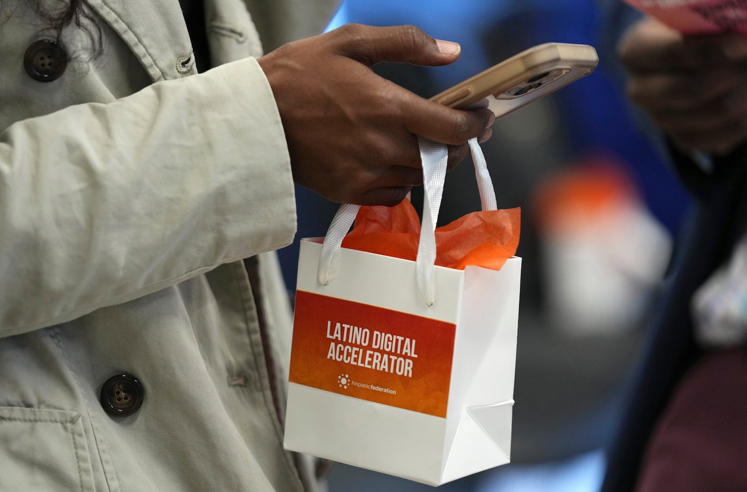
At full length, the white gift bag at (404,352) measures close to 0.22 metres.
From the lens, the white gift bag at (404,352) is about 0.49 metres away.
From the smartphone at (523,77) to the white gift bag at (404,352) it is 0.19 metres.
